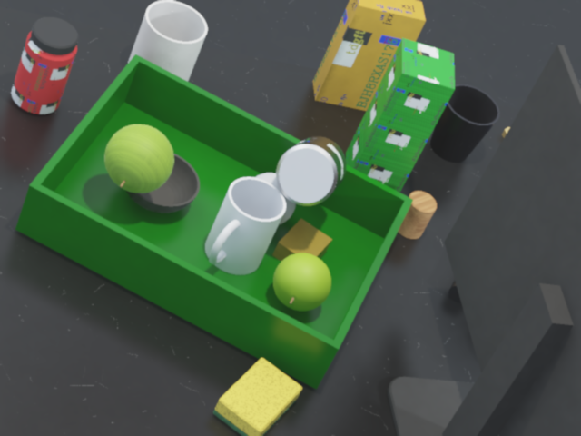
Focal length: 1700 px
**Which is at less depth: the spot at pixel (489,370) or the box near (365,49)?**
The spot at pixel (489,370) is the nearer one.

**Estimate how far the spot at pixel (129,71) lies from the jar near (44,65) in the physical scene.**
My estimate is 0.4 feet.

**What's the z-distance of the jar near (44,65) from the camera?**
6.8 feet, roughly.

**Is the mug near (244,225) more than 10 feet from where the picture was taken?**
No

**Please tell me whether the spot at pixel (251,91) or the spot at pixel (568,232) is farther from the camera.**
Looks like the spot at pixel (251,91).

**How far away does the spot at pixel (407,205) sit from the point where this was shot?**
Close to 7.0 feet.

